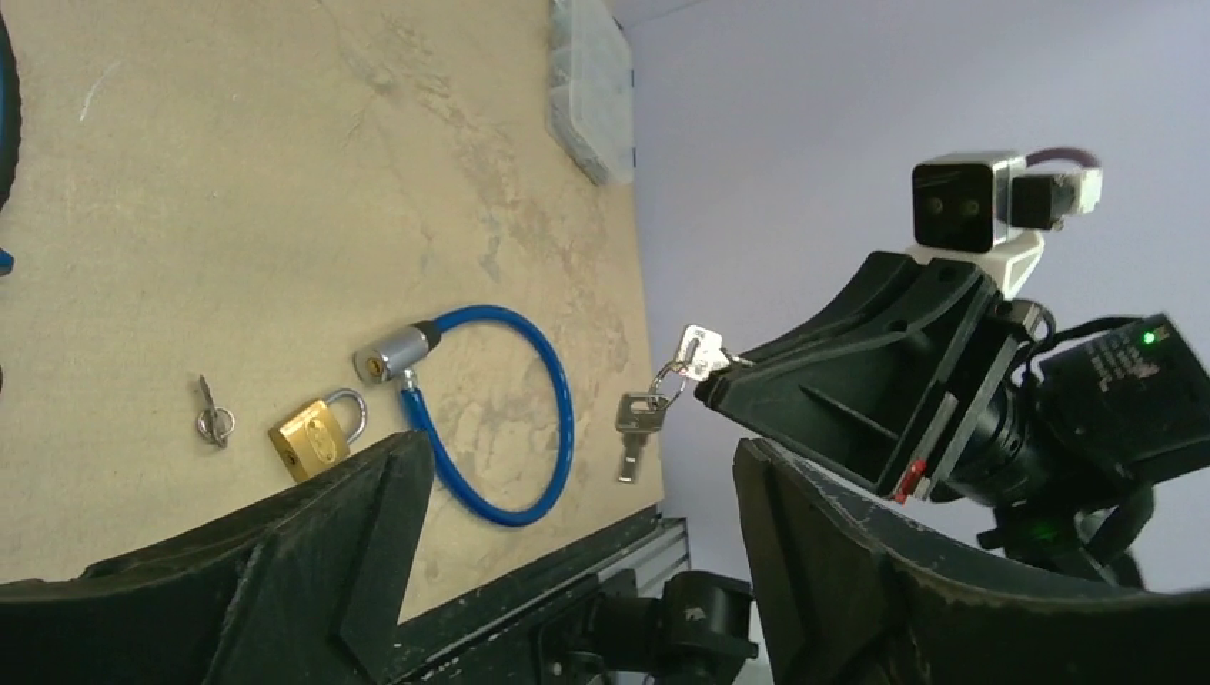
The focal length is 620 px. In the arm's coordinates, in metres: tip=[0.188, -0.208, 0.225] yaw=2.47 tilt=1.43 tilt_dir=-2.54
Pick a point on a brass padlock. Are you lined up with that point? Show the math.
Brass padlock: at (308, 438)
Going straight down, the gripper lands at: (84, 503)
Gap right in the picture: about 0.083 m
Gap up in the picture: about 0.043 m
Picture right, in the arm's axes = (cos(yaw), sin(yaw)) = (cos(2.47), sin(2.47)) = (-0.783, 0.622)
Picture up, in the arm's axes = (-sin(yaw), cos(yaw)) = (-0.622, -0.783)
Move = gap right * picture right + gap up * picture up = 0.083 * (-0.783, 0.622) + 0.043 * (-0.622, -0.783) = (-0.092, 0.018) m
Goal = tip + move = (0.188, -0.208) + (-0.092, 0.018) = (0.096, -0.190) m
Distance to move = sqrt((-0.092)^2 + 0.018^2) = 0.094 m
Lined up (within 0.02 m)? 0.094 >= 0.02, so no
